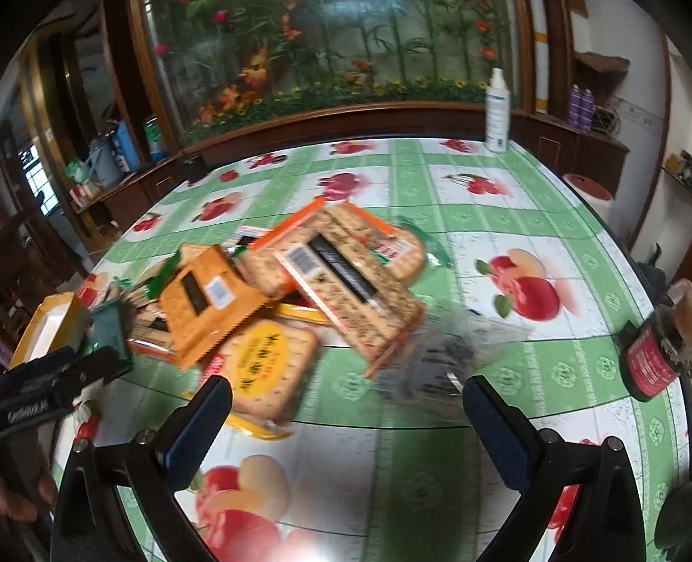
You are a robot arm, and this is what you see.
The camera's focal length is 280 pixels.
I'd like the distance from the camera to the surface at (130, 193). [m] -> 1.142 metres.
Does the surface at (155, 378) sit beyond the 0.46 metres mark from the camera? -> Nope.
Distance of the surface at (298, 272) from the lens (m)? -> 0.182 metres.
